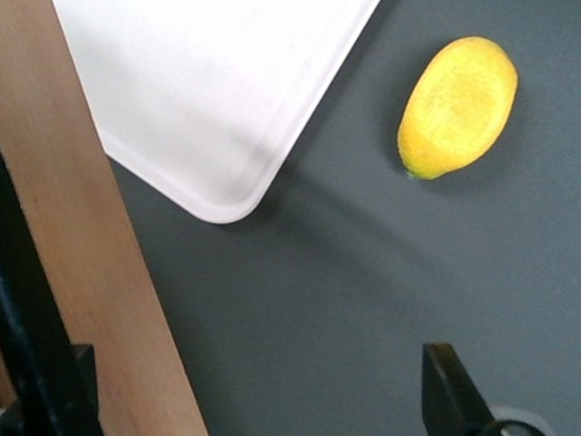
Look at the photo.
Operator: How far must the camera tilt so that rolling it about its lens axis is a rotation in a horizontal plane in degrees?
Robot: 18°
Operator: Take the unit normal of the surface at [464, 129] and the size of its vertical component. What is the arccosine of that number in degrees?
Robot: 5°
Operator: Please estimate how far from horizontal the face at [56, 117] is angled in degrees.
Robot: 87°
